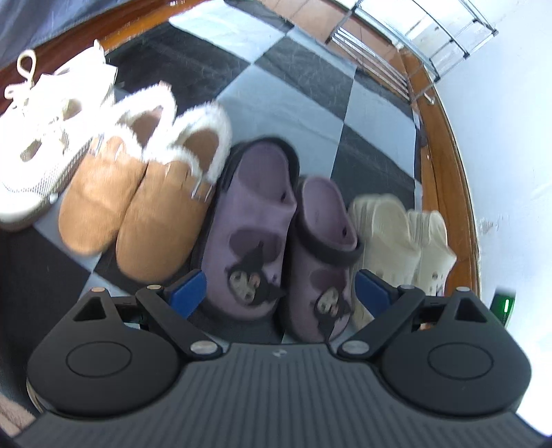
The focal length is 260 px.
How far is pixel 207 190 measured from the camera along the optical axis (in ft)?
0.956

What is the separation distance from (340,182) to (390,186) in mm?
173

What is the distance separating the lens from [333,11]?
1.068 metres

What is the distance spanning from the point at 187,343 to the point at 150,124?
1.016 ft

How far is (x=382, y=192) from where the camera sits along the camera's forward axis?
57.8 cm

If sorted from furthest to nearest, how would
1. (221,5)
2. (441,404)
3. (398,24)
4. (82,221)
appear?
(398,24)
(221,5)
(82,221)
(441,404)

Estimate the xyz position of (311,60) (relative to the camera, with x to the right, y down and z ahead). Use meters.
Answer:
(0.098, -0.488, 0.667)

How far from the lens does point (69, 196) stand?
0.237 m

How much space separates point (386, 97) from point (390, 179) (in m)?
0.409

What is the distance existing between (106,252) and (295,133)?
0.408 metres

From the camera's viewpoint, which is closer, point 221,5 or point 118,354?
point 118,354

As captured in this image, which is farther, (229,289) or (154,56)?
(154,56)

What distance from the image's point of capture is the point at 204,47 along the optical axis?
0.496 m

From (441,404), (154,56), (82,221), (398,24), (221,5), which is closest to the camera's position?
(441,404)

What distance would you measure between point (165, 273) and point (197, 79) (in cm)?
39.5

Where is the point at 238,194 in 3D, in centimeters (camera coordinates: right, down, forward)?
(-4.6, -3.2, 30.2)

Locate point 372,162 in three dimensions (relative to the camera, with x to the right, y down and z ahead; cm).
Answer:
(23.4, -14.8, 60.2)

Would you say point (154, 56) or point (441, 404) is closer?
point (441, 404)

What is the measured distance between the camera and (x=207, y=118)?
30.9 centimetres

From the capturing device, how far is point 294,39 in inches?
27.11

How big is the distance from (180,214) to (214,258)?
63 mm

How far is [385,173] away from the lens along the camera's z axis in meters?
0.614

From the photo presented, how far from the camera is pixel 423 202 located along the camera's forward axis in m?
0.769
